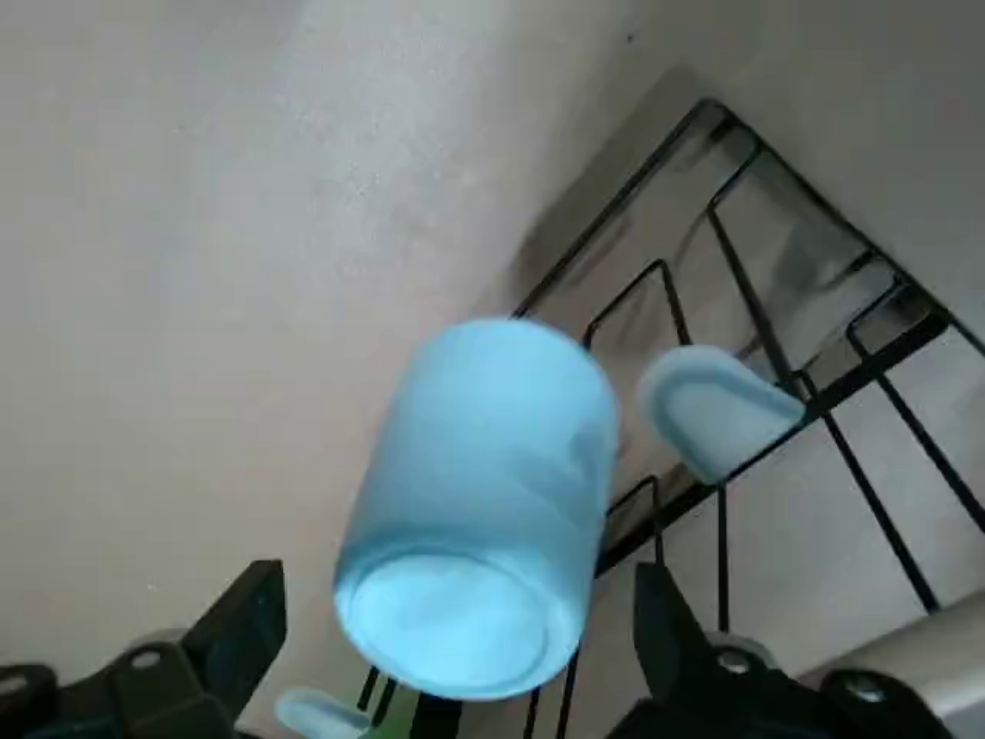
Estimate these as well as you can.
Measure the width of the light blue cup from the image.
Around 59 millimeters across.

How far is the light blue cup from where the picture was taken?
Depth: 126 millimeters.

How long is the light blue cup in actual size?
Somewhere around 97 millimeters.

